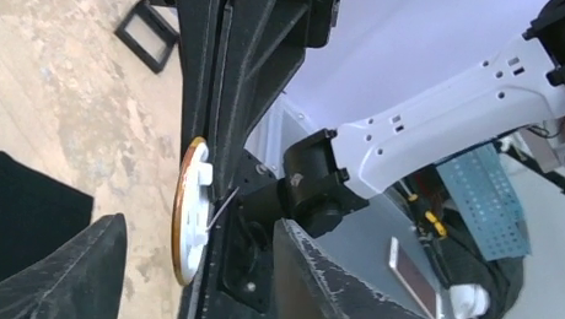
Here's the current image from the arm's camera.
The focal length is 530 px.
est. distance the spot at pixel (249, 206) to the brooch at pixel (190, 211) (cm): 44.2
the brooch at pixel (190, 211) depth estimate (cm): 14.7
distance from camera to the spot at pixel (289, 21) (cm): 19.2
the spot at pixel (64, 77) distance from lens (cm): 48.2
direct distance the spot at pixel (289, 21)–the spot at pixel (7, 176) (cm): 29.2
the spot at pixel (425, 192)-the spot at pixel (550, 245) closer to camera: spot at pixel (425, 192)
